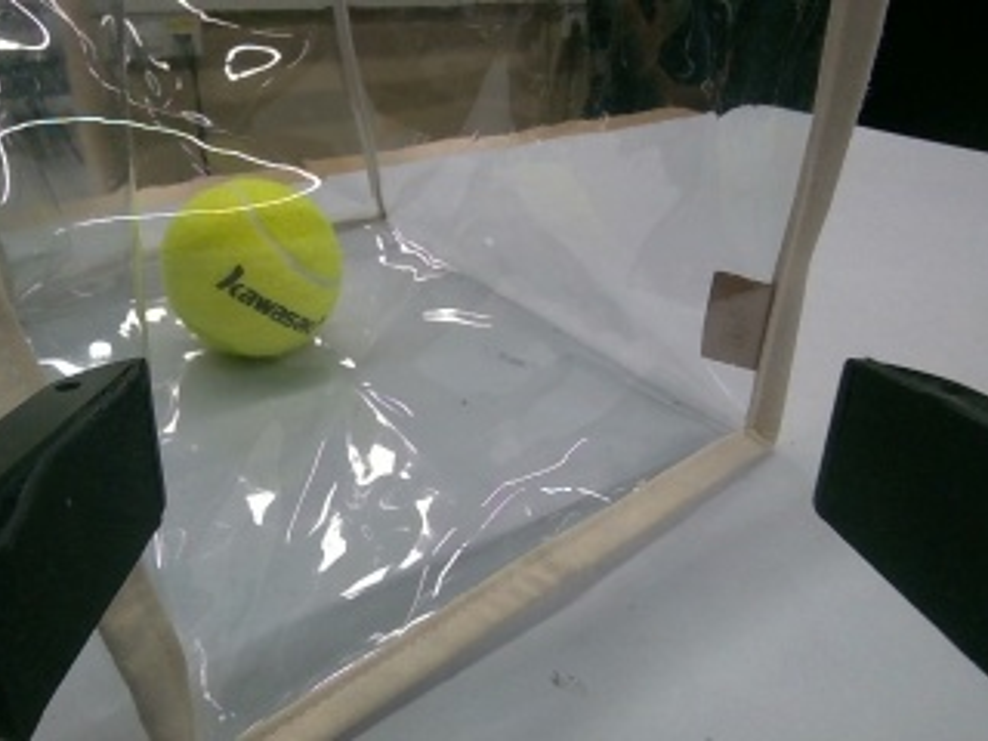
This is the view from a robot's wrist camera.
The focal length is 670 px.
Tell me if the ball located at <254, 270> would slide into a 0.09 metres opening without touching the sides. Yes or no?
yes
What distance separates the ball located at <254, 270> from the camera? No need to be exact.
0.23 metres
